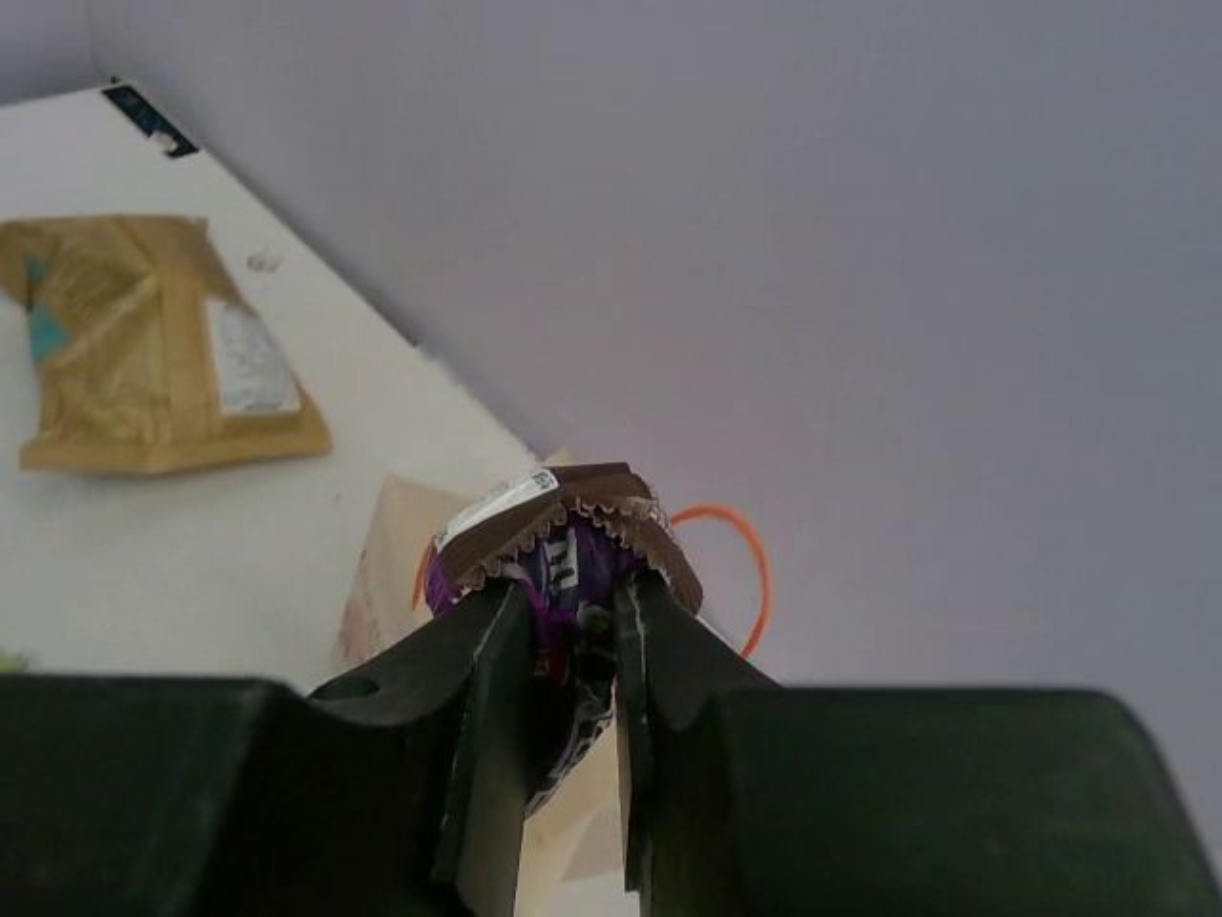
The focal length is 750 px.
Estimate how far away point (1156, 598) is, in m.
0.461
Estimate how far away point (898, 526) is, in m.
0.541
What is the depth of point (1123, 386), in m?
0.410
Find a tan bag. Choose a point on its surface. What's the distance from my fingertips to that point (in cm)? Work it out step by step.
Where the fingertips would meet: pixel (579, 553), depth ≈ 14.9 cm
Tan bag: pixel (163, 373), depth ≈ 54.3 cm
Forward = object depth − fingertip depth = 54.3 − 14.9 = 39.4 cm
Right of the fingertips ≈ -32.2 cm
Down from the fingertips ≈ -8.7 cm
Distance = √(forward² + right² + down²) = √(39.4² + (-32.2)² + (-8.7)²) = 51.6 cm
